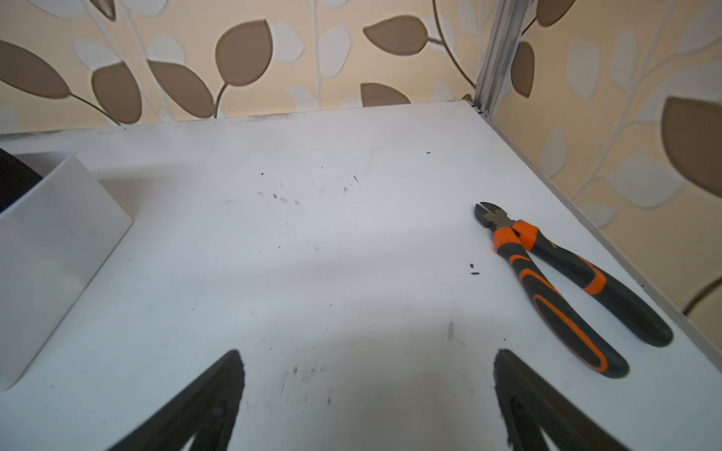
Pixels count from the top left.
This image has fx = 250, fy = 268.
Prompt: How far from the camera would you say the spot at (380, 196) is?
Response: 0.31 metres

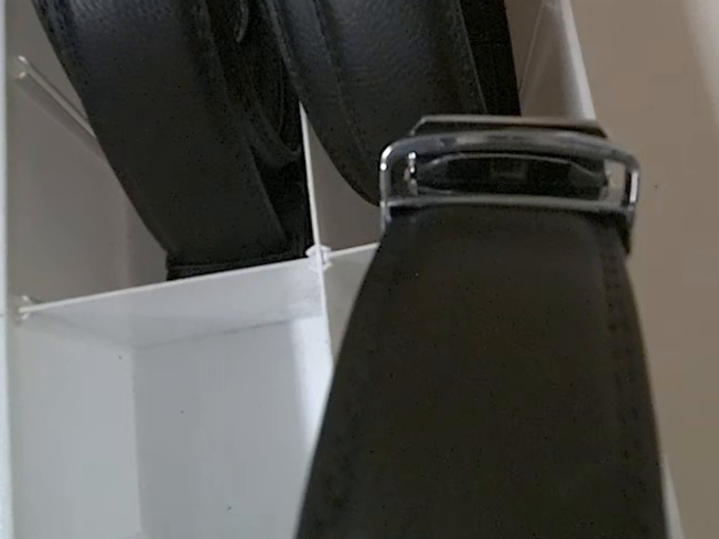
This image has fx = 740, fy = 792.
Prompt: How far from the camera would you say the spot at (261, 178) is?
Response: 0.20 metres

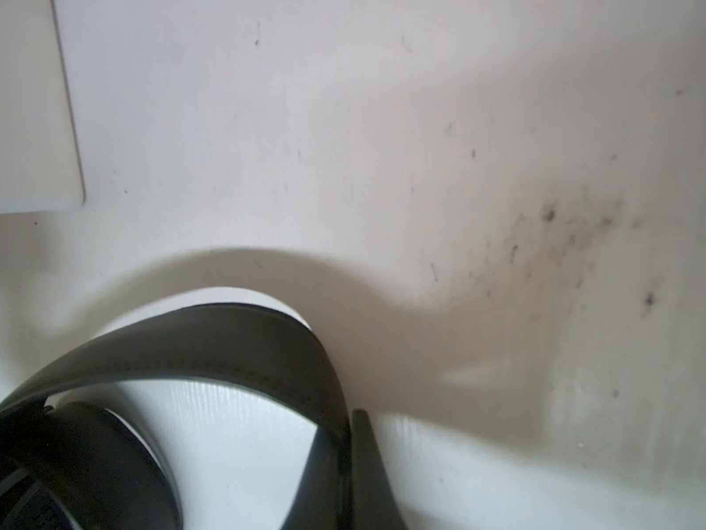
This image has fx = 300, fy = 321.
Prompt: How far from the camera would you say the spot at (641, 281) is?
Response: 0.08 metres

